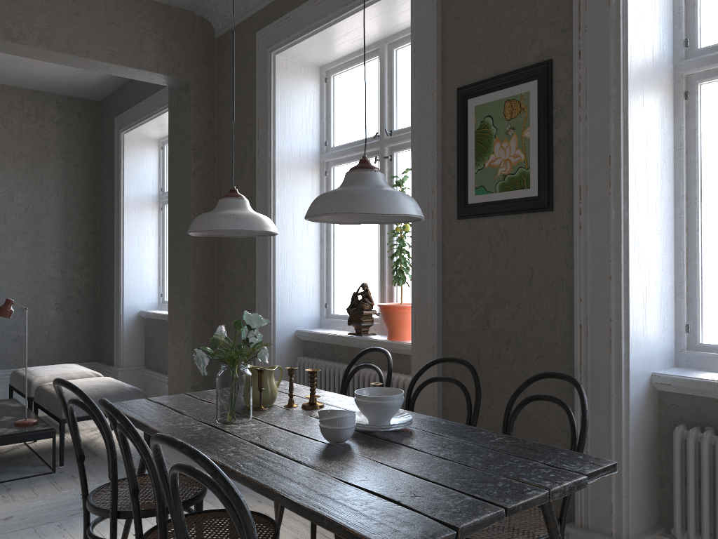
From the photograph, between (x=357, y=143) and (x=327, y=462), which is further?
(x=357, y=143)

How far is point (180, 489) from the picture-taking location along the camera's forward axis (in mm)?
2438

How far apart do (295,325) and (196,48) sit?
2.30 m

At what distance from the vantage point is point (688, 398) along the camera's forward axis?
7.63 ft

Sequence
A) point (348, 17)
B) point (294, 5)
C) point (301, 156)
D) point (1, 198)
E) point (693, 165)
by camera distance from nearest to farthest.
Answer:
point (693, 165), point (348, 17), point (294, 5), point (301, 156), point (1, 198)

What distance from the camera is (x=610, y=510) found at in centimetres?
229

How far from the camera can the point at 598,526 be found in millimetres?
2335

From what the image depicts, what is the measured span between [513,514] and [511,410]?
942 mm

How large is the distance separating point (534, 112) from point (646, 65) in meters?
0.45

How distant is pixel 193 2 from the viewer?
4.60 meters

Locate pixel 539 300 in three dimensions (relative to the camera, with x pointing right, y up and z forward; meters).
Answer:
(0.64, -0.13, 2.57)

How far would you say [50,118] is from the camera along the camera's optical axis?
6.87 m

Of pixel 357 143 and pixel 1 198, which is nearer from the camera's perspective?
pixel 357 143

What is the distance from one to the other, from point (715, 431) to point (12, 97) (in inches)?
284

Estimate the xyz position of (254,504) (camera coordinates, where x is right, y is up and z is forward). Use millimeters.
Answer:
(-729, -1310, 3459)

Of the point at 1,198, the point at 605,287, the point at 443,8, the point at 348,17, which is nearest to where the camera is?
the point at 605,287

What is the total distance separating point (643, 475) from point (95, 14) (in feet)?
14.4

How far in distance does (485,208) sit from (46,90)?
6.01 metres

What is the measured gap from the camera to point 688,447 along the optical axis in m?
2.22

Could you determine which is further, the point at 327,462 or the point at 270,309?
the point at 270,309

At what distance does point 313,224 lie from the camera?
439 cm

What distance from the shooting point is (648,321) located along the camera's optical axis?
2368 mm

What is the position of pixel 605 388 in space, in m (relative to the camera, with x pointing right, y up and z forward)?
(0.82, -0.44, 2.32)
